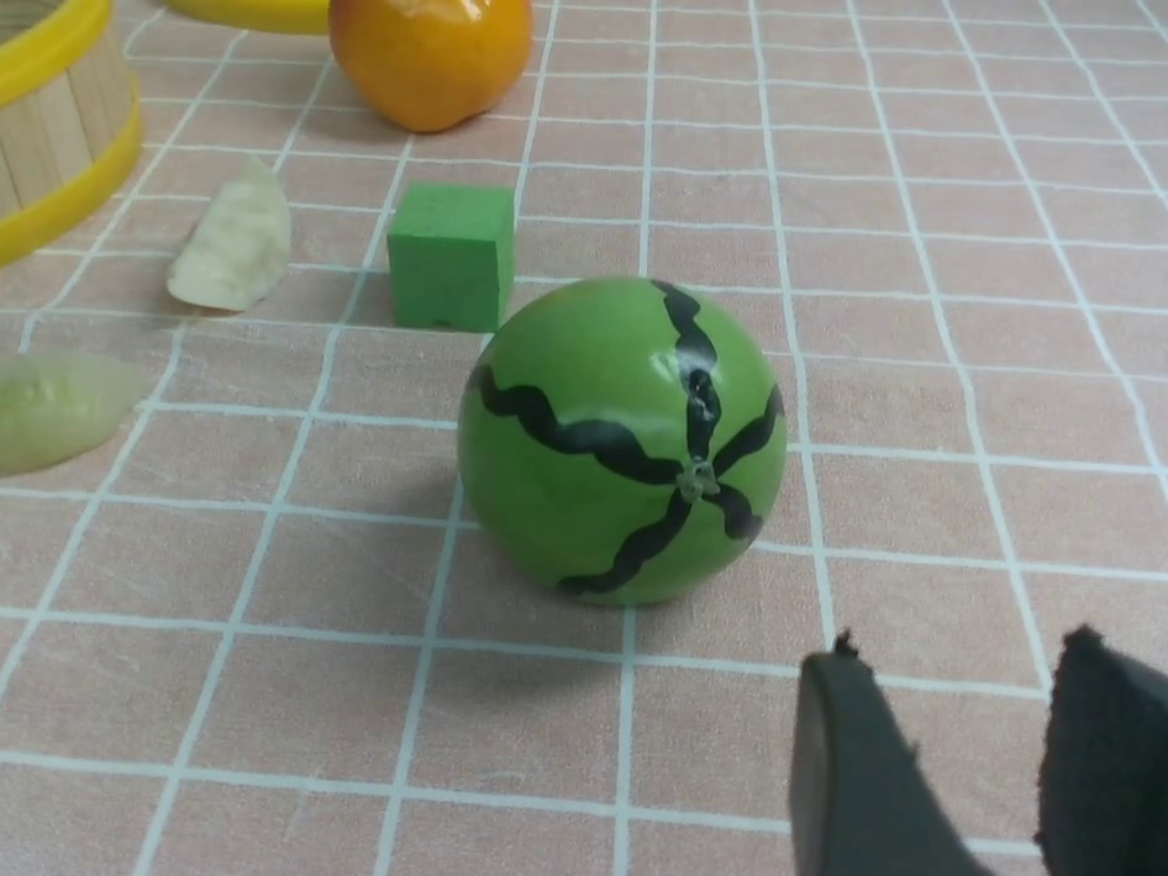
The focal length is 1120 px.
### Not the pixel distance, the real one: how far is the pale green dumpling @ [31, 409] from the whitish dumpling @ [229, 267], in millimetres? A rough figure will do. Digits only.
95

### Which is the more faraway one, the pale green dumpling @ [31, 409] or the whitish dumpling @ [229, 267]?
whitish dumpling

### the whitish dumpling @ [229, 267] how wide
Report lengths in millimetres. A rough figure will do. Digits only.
33

